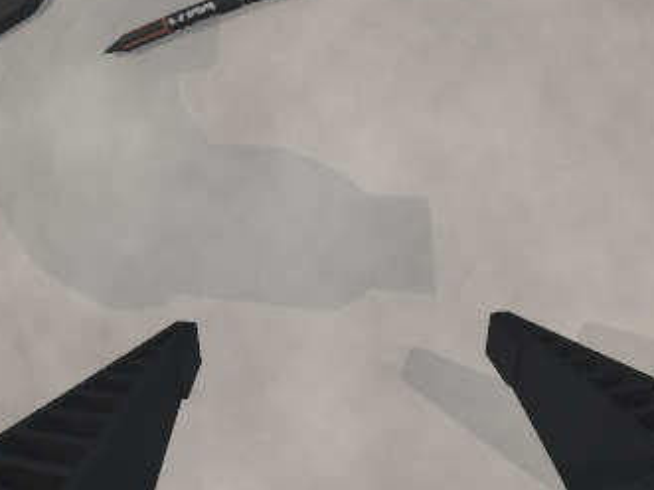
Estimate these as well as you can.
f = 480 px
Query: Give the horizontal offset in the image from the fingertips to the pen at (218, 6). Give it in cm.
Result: Left by 4.8 centimeters.
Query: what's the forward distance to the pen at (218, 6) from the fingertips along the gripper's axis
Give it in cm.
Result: Approximately 8.8 centimeters.
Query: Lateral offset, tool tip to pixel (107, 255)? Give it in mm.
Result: Left by 102 millimeters.
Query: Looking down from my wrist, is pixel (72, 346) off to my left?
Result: Yep.
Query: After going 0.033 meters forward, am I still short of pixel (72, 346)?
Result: Yep.
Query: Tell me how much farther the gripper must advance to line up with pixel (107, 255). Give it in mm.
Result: Approximately 82 millimeters.
